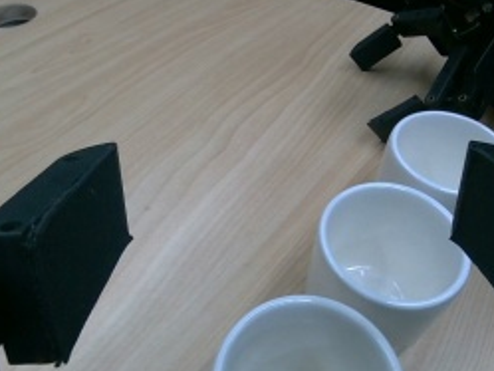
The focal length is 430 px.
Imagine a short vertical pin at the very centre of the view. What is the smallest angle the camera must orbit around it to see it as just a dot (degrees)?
Approximately 41°.
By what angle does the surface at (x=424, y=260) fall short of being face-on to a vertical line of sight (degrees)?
Approximately 76°.
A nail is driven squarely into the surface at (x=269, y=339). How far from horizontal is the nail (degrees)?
Approximately 9°.
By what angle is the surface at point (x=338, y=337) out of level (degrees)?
Approximately 80°.
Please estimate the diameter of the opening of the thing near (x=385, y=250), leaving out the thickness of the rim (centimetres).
Approximately 5.7 centimeters.
